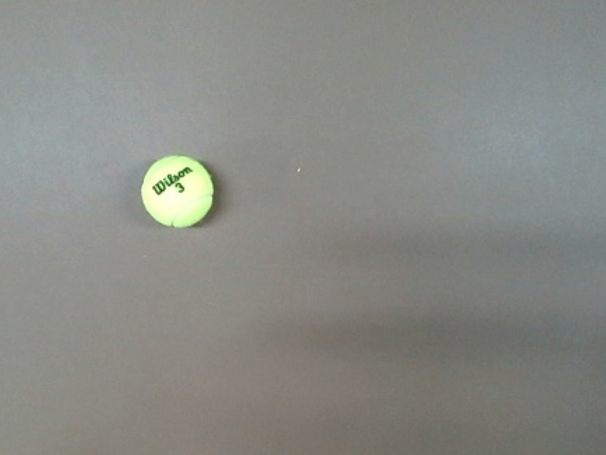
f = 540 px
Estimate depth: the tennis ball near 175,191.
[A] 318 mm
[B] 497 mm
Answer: [B] 497 mm
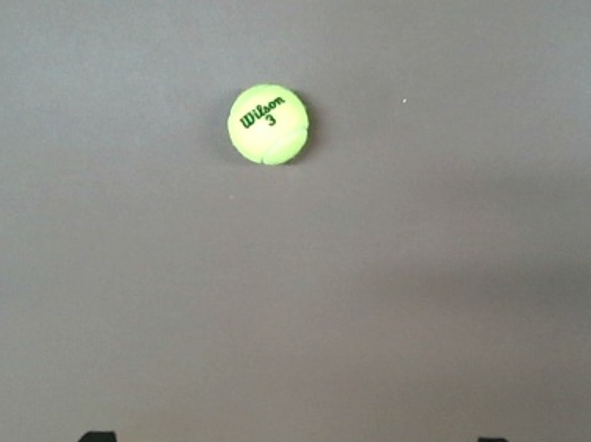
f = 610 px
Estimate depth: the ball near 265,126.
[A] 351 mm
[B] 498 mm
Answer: [B] 498 mm
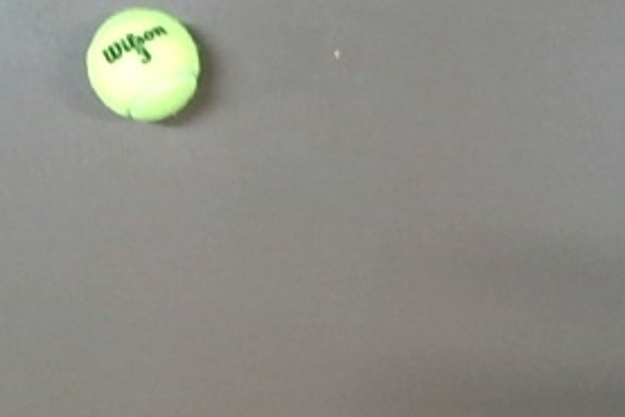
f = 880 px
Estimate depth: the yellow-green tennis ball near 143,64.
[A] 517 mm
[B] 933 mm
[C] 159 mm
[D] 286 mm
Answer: [A] 517 mm
